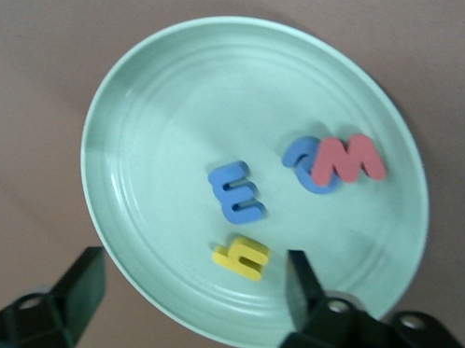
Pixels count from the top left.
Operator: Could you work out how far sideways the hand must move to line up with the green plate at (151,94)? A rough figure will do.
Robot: Left: 0.03 metres.
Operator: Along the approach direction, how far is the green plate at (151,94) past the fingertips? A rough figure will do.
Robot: ~0.06 metres.
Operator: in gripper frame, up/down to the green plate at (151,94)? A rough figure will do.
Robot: Up: 0.08 metres.
